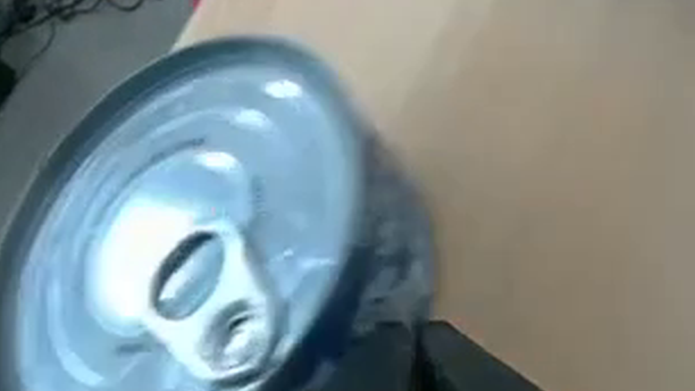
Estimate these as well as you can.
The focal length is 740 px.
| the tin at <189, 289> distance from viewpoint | 122 mm |
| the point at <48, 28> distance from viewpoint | 2401 mm |
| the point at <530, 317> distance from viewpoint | 122 mm |
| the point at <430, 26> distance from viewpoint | 166 mm |
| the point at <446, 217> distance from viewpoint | 140 mm |
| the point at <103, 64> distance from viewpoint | 2125 mm |
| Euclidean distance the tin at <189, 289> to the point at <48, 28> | 2529 mm |
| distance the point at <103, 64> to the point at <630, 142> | 2164 mm |
